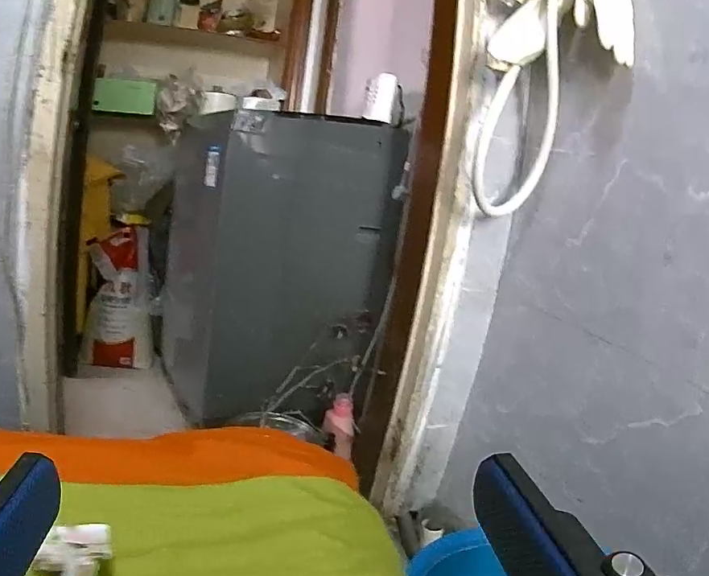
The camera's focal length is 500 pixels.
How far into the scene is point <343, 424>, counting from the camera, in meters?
1.135
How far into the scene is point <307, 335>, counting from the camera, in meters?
1.252
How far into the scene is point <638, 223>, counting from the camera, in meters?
0.692
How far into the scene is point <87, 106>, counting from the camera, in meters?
1.288
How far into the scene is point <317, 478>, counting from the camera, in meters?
0.343
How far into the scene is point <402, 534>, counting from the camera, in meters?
1.014
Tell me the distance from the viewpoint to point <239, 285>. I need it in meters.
1.139
